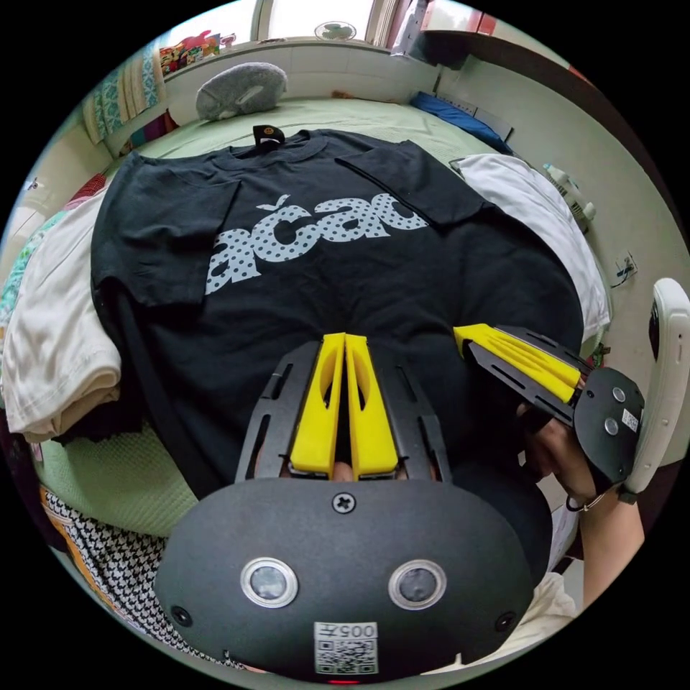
### What's the depth of the point at 198,475 in this frame? [cm] Use a full sentence.
Measured from the camera, the point at 198,475 is 15.1 cm away.

### Estimate the distance between the camera and the point at 352,305. [cm] Use a full sentence.
The range from the camera to the point at 352,305 is 21.9 cm.

### Estimate how far from the lens the point at 481,230 is. [cm] Use a full sentence.
From the lens, the point at 481,230 is about 26.9 cm away.

### checking depth order, the point at 393,473 or the point at 300,196 nearer the camera? Use a full sentence.
Between the point at 393,473 and the point at 300,196, the one closer to the camera is the point at 393,473.

### Give me the range from the camera to the point at 504,323. [cm] Use a full sentence.
Along the camera's viewing axis, the point at 504,323 is 22.7 cm out.

### What depth would a depth sensor at the camera report for the point at 433,347? [cm] Use a full sentence.
The point at 433,347 appears at a camera distance of 21.0 cm.

